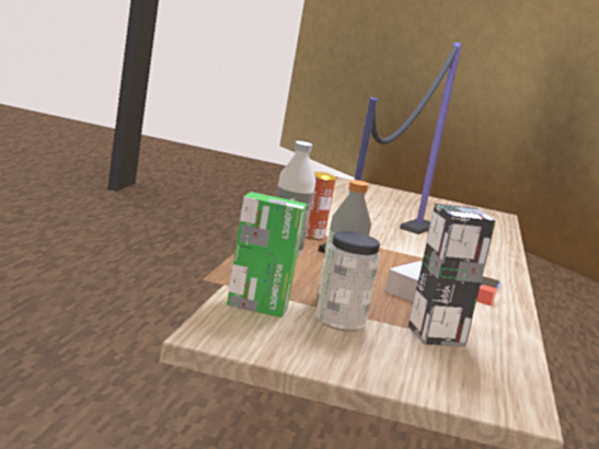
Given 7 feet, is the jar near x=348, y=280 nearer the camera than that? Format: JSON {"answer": true}
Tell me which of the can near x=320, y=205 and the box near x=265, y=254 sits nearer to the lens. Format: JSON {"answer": "box"}
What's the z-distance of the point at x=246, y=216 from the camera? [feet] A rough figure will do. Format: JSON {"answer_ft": 4}
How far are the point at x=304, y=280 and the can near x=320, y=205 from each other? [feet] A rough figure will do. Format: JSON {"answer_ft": 1}
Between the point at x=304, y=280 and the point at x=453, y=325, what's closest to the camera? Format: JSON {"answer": "point at x=453, y=325"}
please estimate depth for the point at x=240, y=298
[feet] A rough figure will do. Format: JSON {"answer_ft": 4}
